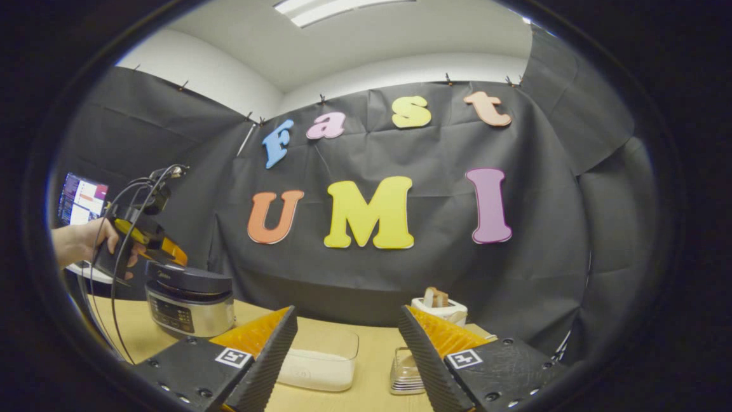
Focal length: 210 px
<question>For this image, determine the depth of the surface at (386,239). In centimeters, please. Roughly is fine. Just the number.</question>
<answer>72</answer>
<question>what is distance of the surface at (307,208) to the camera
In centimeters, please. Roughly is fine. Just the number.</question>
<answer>89</answer>
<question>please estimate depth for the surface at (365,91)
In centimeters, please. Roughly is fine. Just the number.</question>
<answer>118</answer>
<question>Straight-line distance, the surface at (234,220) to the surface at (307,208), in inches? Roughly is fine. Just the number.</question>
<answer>18</answer>
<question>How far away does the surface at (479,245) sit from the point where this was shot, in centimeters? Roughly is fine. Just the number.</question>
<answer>61</answer>
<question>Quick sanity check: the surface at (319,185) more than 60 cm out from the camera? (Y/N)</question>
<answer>Y</answer>
